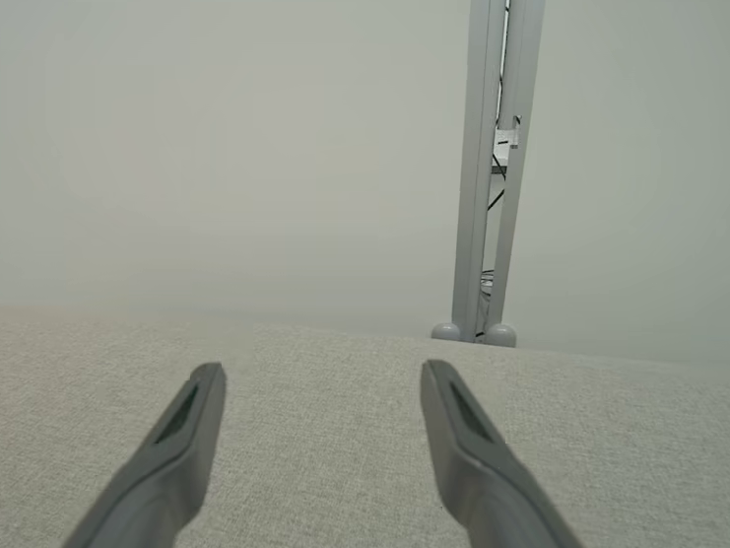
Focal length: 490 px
Query: What's the camera-distance offset of the spot at column 246, row 89 beyond the spot at column 34, row 491 in cm?
Result: 40.9
Query: How long would a straight line from the spot at column 630, row 174 to the spot at column 246, row 89 be in cm?
Result: 46.3
Query: camera to the spot at column 282, row 358 distance pls
I need it in cm.
Result: 35.8
Query: In the actual world, the spot at column 34, row 491 is how far from the spot at column 518, row 523 in cm?
Result: 25.9
Query: depth from camera for the spot at column 714, row 118
I need it in cm.
Result: 53.9
Query: Can you tell me whether the spot at column 630, row 174 or the spot at column 169, row 216 is closer to the camera?
Result: spot at column 630, row 174
